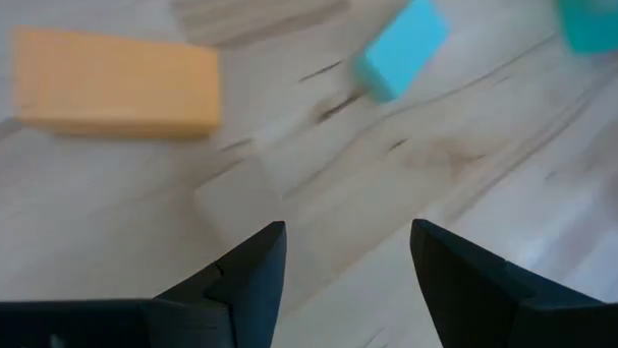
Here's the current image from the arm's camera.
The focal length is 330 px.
Operator: I'd like the distance from the camera to the light blue block at pixel <402, 45>. Answer in inches.
Robot: Depth: 7.1 inches.
Operator: Kindly provide the distance between the spot at <343, 196> and the orange block at pixel <117, 82>. Answer in inches.
Robot: Estimated: 4.6 inches.
Operator: Guess how far the spot at <56, 137> is from the lens. Answer in inches.
Robot: I'd estimate 5.1 inches.
Operator: In three-dimensional space, how far apart are the spot at <564, 268> and the light blue block at pixel <402, 45> in inches?
Robot: Around 9.1 inches.
Operator: The orange block at pixel <117, 82> or the spot at <343, 187>: which one is farther away from the camera?
Robot: The spot at <343, 187> is further.
Operator: Tell me which of the spot at <323, 178> and the spot at <418, 78> is more distant from the lens.
Robot: The spot at <418, 78>, it's more distant.
Operator: How far is the spot at <564, 268> from me, looking through this camera in inches?
Robot: 10.3 inches.
Operator: Tell me how far into the scene the spot at <251, 337> sits, measured from the camera. Answer in inches.
Robot: The camera is 2.8 inches from the spot at <251, 337>.
